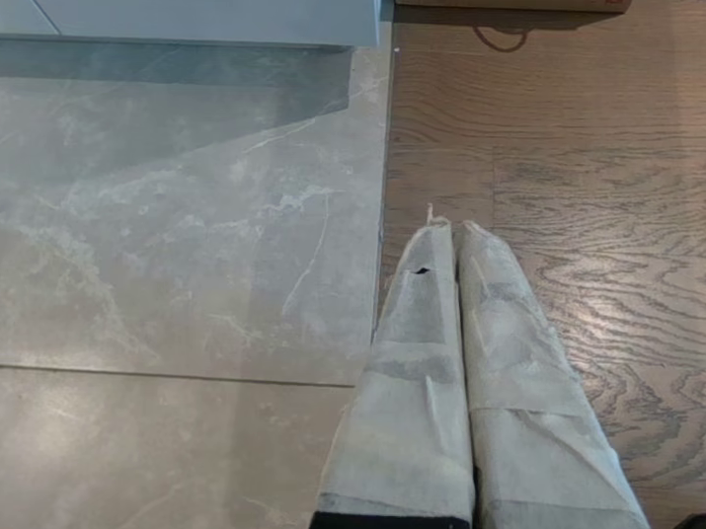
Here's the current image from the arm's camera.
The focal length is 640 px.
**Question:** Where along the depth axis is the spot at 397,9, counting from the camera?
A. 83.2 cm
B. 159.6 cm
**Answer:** A.

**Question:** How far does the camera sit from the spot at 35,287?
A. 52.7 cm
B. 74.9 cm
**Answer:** B.

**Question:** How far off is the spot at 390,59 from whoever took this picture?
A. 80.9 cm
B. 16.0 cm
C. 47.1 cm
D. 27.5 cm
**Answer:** A.

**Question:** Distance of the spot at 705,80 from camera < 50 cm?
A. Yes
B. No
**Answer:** B.

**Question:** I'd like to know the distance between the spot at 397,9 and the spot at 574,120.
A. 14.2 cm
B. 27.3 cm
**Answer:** B.

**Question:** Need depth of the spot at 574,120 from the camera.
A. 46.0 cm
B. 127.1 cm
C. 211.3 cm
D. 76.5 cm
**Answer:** D.

